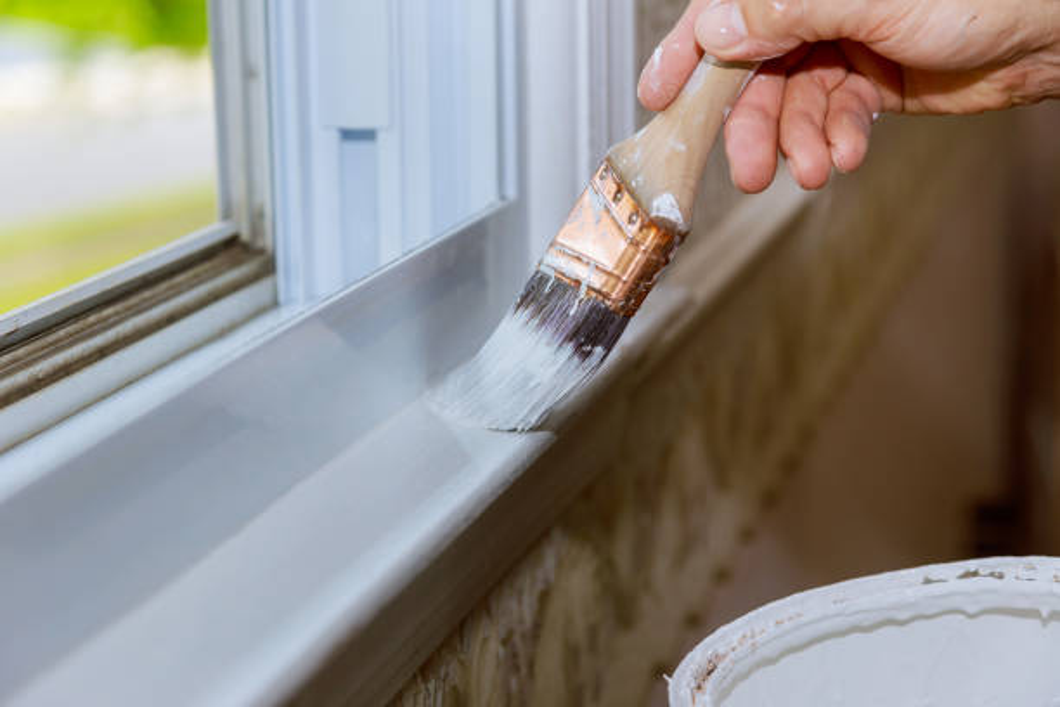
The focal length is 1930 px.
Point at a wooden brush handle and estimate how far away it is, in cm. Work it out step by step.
Location: (679, 142)
Edges: (643, 207), (726, 63)
Apparent size = sqrt((726 - 643)^2 + (207 - 63)^2) = 166 px
Actual size ≈ 5.5 cm
Depth = focal length * actual size / apparent size = 1930 * 5.5 / 166 = 63.9 cm
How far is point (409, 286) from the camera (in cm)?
71.5
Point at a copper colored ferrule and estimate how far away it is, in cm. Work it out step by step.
Location: (610, 245)
Edges: (593, 175), (631, 316)
Apparent size = sqrt((631 - 593)^2 + (316 - 175)^2) = 146 px
Actual size ≈ 4.7 cm
Depth = focal length * actual size / apparent size = 1930 * 4.7 / 146 = 62.1 cm
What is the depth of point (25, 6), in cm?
71.0
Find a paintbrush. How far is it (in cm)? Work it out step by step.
Location: (596, 262)
Edges: (482, 425), (738, 64)
Apparent size = sqrt((738 - 482)^2 + (425 - 64)^2) = 443 px
Actual size ≈ 14.5 cm
Depth = focal length * actual size / apparent size = 1930 * 14.5 / 443 = 63.2 cm
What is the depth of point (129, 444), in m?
0.58
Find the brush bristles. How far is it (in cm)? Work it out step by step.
Location: (532, 357)
Edges: (452, 416), (601, 302)
Apparent size = sqrt((601 - 452)^2 + (416 - 302)^2) = 188 px
Actual size ≈ 6.2 cm
Depth = focal length * actual size / apparent size = 1930 * 6.2 / 188 = 63.6 cm
